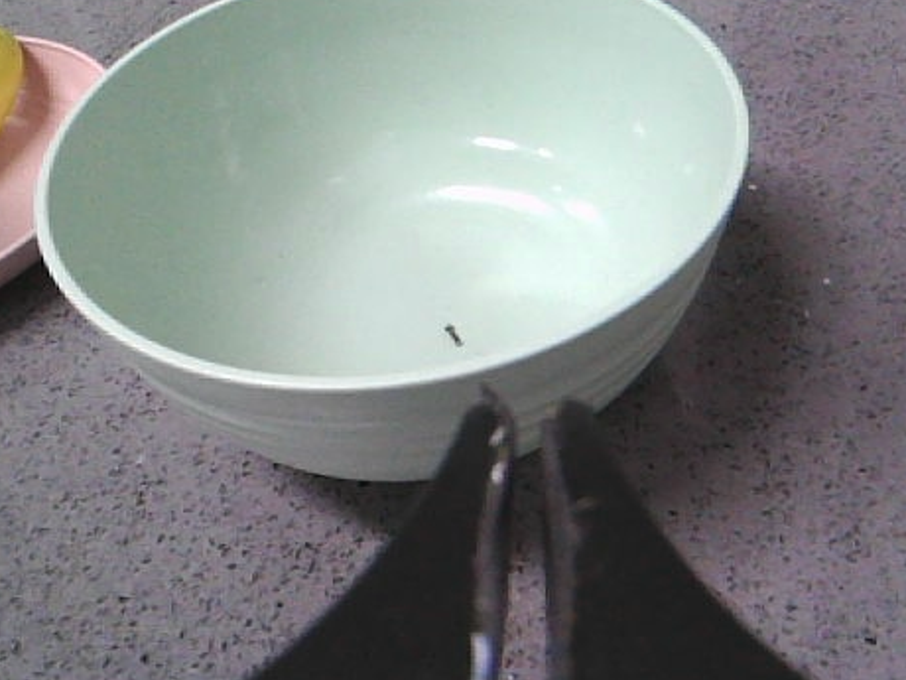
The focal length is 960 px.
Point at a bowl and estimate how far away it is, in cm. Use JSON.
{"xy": [385, 188], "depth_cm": 36.7}
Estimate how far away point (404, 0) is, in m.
0.35
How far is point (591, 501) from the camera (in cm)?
8.8
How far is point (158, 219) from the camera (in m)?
0.31
